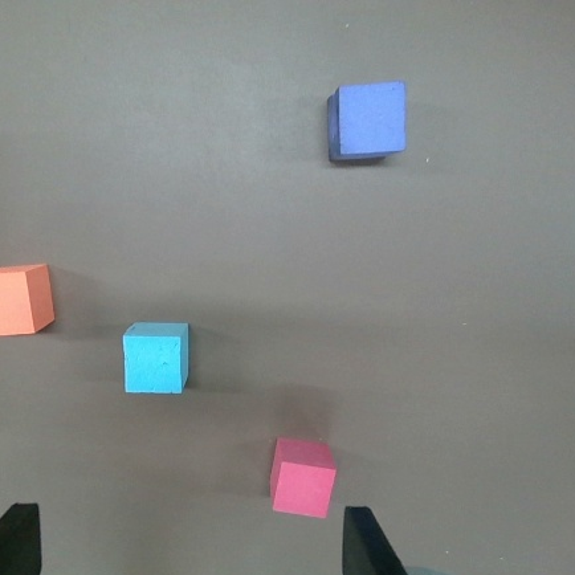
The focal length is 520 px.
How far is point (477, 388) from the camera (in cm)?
57.6
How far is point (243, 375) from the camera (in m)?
0.578
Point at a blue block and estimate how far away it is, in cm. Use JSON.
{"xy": [365, 111], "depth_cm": 45.6}
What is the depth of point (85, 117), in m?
0.518
